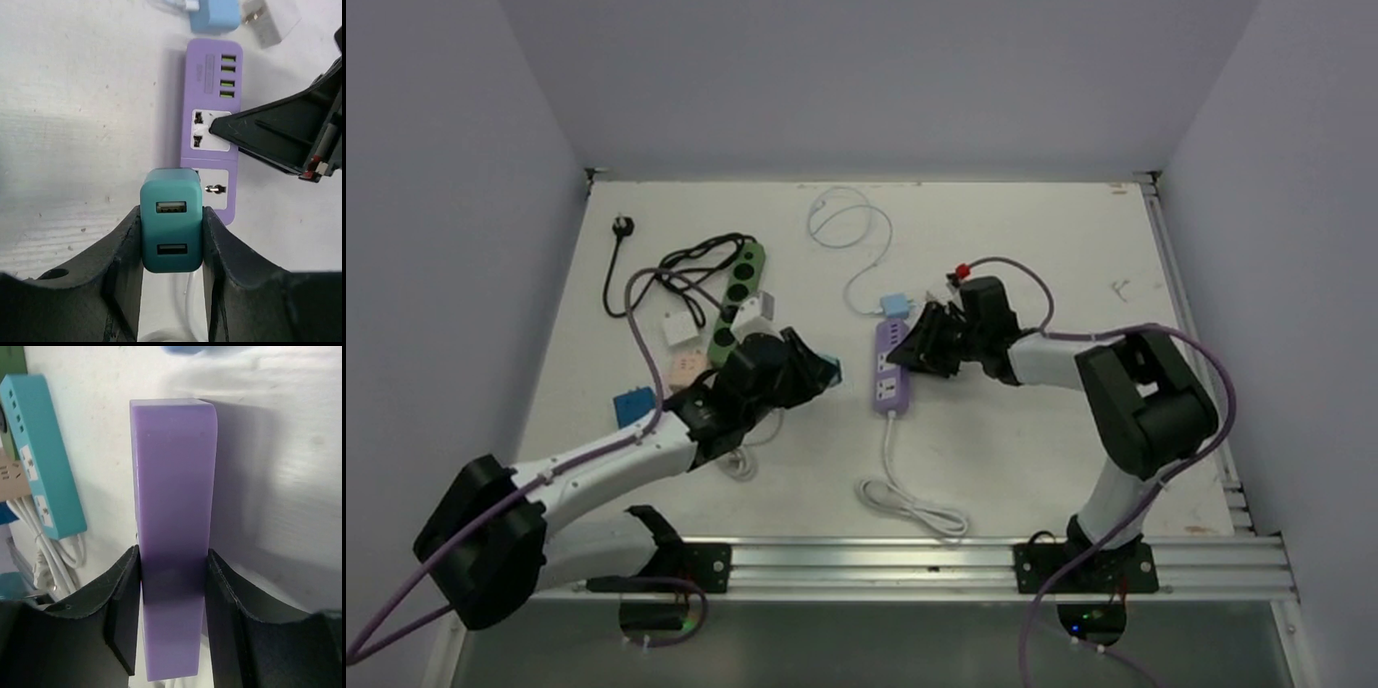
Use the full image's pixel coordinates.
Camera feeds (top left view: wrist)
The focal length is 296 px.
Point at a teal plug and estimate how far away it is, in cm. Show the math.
Location: (169, 240)
Edges: (171, 169), (171, 272)
Apparent size = 272 - 169 = 103 px
True size ~ 4.5 cm
Depth = focal length * true size / apparent size = 296 * 4.5 / 103 = 12.9 cm
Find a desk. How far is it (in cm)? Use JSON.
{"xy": [58, 92], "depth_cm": 20.7}
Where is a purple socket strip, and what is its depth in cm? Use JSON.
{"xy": [205, 63], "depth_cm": 25.0}
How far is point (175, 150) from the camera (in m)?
0.273
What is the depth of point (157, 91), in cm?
25.9
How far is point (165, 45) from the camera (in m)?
0.263
